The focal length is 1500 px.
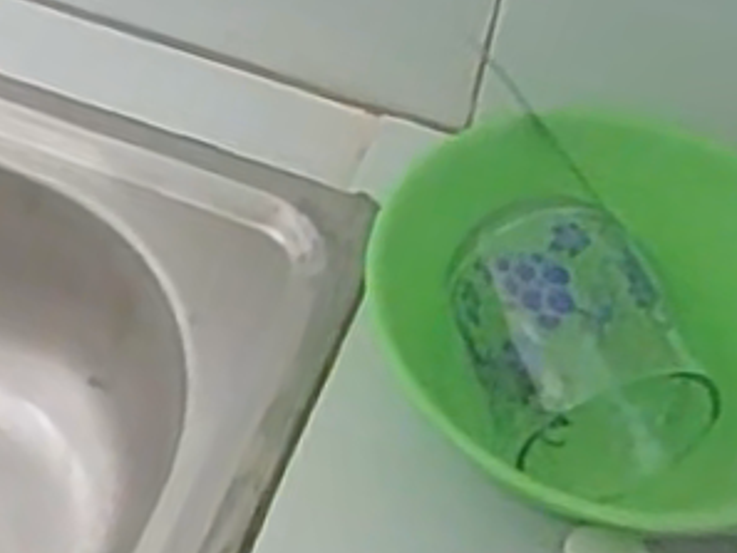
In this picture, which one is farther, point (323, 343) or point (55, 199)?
point (55, 199)

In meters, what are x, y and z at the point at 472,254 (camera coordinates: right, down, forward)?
(0.036, -0.008, 0.528)

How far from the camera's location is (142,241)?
600 millimetres

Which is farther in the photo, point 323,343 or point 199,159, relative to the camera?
point 199,159

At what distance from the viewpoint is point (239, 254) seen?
1.963ft

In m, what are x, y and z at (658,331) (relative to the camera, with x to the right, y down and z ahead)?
(0.094, 0.018, 0.502)

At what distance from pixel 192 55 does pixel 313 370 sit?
0.18 metres

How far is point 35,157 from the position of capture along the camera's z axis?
611 mm

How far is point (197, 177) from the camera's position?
0.60 m

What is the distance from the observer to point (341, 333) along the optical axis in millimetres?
544

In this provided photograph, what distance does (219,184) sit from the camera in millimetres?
603

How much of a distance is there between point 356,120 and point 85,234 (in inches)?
5.04

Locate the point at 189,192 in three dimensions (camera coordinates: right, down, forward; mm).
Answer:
(-72, -34, 603)

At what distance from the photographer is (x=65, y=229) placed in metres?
0.61

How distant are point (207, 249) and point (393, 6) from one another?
129 millimetres

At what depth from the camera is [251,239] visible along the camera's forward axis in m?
0.60

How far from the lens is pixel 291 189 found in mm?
607

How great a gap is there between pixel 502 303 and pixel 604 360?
0.04 metres

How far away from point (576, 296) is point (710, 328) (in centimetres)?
9.0

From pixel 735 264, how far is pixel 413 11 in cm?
16.9

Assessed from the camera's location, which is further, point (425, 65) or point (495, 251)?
point (425, 65)
